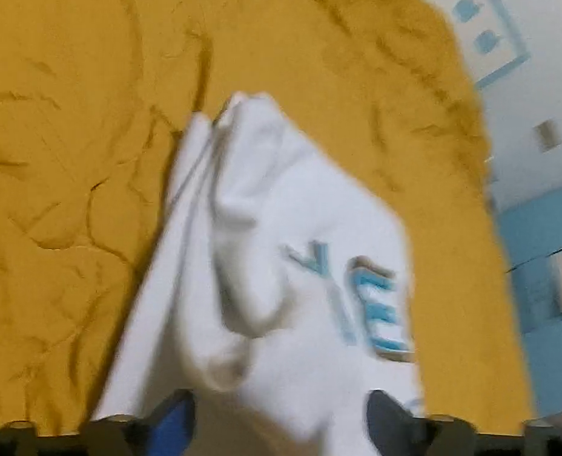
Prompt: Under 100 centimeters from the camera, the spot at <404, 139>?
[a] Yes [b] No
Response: a

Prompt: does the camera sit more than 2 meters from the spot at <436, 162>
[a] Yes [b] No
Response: b

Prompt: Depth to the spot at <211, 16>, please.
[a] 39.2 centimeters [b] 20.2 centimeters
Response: a

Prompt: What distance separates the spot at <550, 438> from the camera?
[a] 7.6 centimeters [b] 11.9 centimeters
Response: a

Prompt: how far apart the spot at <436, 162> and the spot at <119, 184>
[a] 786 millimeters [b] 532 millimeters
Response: a

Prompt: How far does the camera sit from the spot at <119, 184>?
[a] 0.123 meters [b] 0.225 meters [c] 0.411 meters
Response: b

